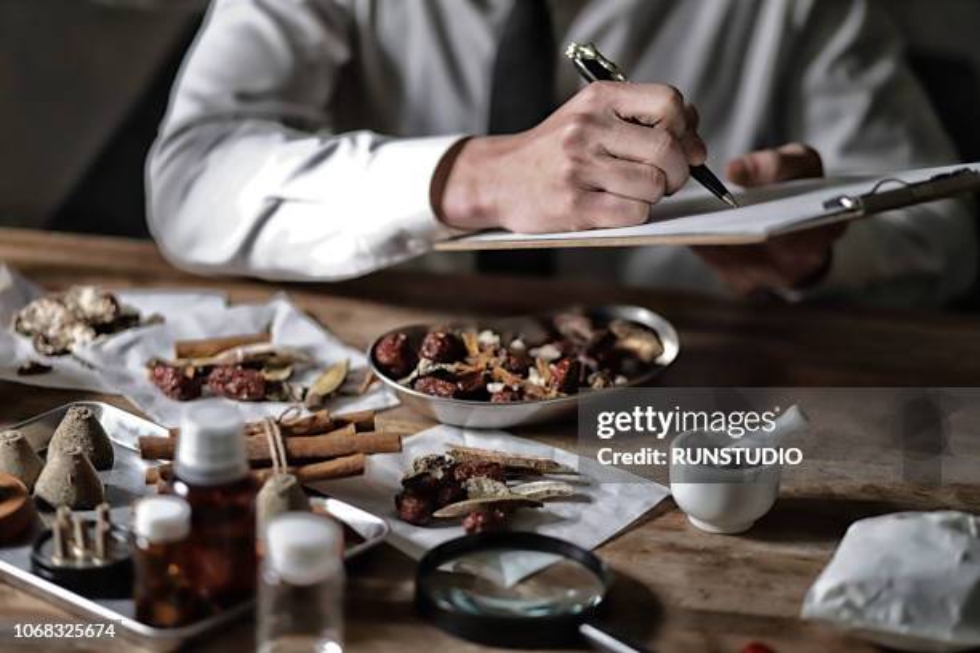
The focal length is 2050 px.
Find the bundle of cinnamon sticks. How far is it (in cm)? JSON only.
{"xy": [300, 442], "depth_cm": 109.9}
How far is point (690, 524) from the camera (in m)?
1.08
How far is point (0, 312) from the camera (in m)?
1.33
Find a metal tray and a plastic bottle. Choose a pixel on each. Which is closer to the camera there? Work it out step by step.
Metal tray: pixel (524, 408), depth ≈ 115.2 cm
Plastic bottle: pixel (218, 506), depth ≈ 94.5 cm
Compare the depths: 94.5 < 115.2
Closer to the camera: plastic bottle
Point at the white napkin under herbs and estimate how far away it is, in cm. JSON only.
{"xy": [554, 519], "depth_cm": 107.4}
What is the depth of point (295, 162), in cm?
137.0
